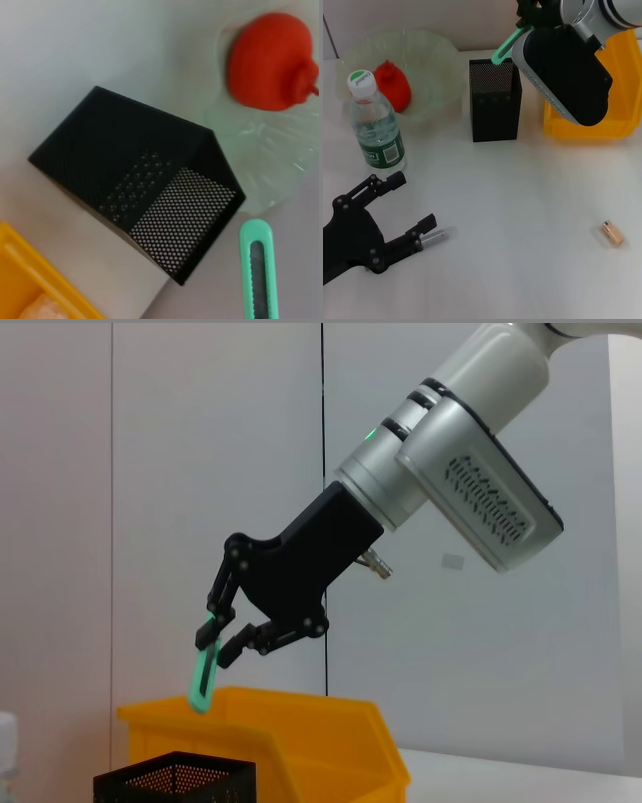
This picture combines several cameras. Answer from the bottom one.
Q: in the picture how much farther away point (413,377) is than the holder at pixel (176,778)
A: roughly 44.9 centimeters
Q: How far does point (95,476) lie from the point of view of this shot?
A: roughly 58.7 centimeters
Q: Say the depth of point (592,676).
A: roughly 75.7 centimeters
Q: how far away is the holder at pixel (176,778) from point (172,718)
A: roughly 8.0 centimeters
